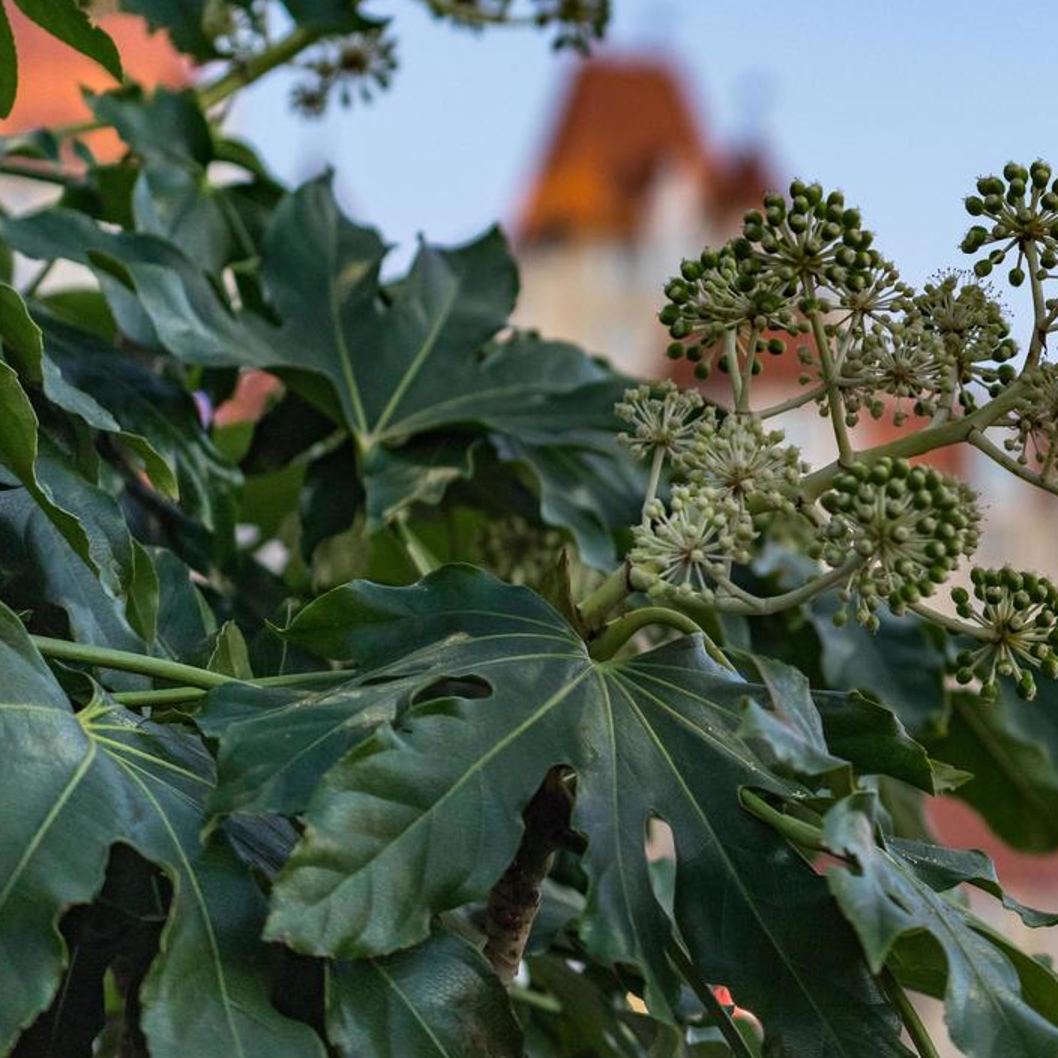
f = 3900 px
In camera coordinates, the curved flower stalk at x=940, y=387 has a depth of 1.3 m.
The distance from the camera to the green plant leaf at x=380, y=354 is 1.5 m.
